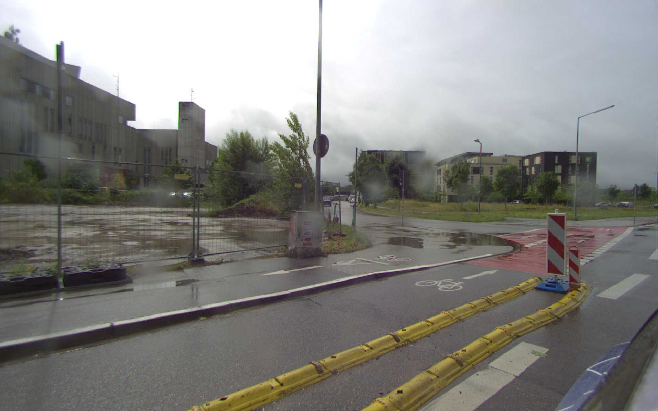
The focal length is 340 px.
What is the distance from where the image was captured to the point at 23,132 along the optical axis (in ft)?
187

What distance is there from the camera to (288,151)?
20953 mm

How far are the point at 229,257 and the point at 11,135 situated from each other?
68.8 meters

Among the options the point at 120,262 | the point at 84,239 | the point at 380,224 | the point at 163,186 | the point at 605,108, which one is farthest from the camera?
the point at 163,186

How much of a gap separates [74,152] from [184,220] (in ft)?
213

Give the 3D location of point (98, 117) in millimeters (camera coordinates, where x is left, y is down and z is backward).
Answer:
(49606, -17673, -74773)

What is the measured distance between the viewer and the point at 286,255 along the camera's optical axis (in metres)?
8.18

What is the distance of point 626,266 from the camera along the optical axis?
7.82 m

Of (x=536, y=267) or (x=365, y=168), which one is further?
(x=365, y=168)

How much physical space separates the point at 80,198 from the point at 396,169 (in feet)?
133

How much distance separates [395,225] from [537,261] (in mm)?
10723

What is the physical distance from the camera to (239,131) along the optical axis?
37382 millimetres

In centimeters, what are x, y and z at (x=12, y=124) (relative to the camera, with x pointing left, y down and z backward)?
(5057, -1193, -5503)

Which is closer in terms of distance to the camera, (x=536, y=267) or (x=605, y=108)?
(x=536, y=267)

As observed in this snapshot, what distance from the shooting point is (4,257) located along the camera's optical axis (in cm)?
716

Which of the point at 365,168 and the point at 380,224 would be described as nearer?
the point at 380,224

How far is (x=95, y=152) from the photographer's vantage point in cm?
7387

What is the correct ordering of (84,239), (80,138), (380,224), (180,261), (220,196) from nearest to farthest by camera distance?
(180,261) < (84,239) < (380,224) < (220,196) < (80,138)

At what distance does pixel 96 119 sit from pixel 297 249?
84288 millimetres

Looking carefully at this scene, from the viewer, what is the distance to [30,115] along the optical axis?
5834cm

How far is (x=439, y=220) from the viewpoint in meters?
25.1

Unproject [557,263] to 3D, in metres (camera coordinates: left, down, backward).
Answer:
(-4.09, 1.06, -5.99)

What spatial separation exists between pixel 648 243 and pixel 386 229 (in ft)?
32.2
